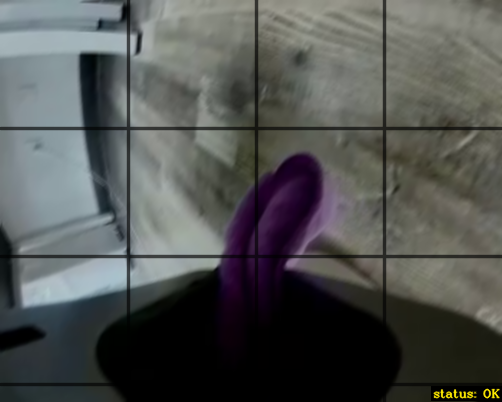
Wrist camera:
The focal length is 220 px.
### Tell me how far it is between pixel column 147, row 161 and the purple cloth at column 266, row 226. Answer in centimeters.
54.2

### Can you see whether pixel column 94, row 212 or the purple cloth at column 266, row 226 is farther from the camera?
pixel column 94, row 212

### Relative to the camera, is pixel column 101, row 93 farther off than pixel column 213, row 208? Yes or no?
yes

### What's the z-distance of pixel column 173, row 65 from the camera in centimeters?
32.9

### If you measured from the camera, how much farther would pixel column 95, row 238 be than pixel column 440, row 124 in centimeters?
115.3

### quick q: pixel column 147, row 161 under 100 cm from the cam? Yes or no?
yes

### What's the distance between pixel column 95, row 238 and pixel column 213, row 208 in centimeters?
134.2

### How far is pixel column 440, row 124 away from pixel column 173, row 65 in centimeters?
39.5

